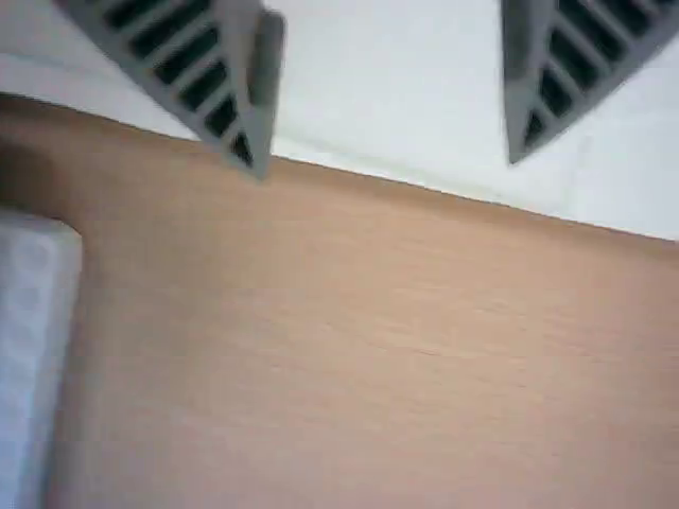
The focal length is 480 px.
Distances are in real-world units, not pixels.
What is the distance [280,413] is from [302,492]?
4.3 centimetres

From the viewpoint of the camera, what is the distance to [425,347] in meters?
0.271

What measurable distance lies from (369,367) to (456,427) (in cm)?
5.9

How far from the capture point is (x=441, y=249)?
10.79 inches

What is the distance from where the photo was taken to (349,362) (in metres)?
0.269

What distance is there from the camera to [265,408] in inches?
10.46

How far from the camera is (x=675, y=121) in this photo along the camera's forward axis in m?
0.252

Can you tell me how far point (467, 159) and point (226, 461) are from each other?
208 mm

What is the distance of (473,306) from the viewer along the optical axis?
0.900ft

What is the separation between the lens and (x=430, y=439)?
0.267 m

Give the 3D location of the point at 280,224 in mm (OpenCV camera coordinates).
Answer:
(-26, -13, 268)

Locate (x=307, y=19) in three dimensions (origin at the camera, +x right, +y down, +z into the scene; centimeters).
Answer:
(-1.1, -11.9, 25.3)

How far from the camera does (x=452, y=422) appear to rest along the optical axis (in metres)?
0.269

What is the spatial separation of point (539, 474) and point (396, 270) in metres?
0.138

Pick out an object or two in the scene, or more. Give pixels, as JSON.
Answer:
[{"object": "white block", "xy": [32, 351]}]
